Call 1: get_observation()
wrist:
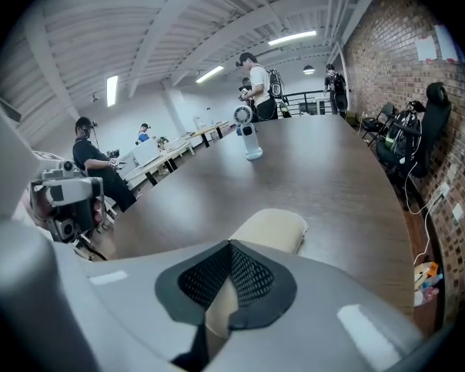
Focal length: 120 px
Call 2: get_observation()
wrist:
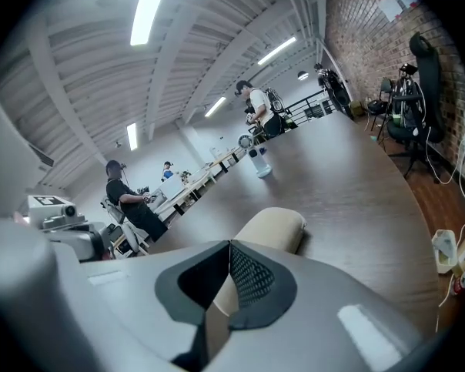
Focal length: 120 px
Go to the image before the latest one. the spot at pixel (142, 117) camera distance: 2.846 m.
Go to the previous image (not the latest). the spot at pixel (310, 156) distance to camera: 0.300 m.
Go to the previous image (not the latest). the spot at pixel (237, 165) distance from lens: 0.390 m.
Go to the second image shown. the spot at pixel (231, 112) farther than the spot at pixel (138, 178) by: 2.314 m.
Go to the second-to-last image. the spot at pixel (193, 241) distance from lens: 0.207 m.
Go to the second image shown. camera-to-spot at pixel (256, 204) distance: 0.320 m.
